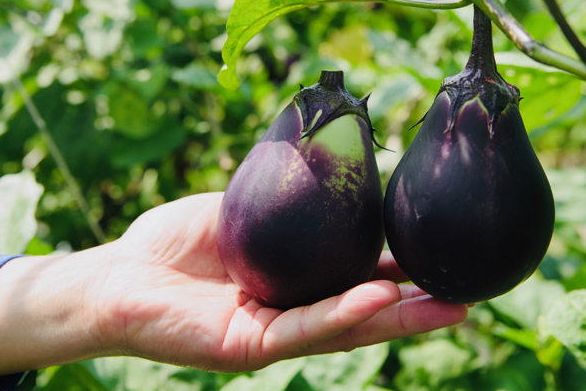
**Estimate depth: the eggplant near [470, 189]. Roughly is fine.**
13 in from the camera.

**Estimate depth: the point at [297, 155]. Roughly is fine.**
14 in from the camera.

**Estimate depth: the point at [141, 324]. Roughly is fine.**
17 in from the camera.

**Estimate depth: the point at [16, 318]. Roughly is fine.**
18 in from the camera.

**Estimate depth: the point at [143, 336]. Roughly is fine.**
17 in from the camera.

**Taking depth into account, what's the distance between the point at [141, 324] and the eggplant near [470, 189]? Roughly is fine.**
They're about 9 in apart.

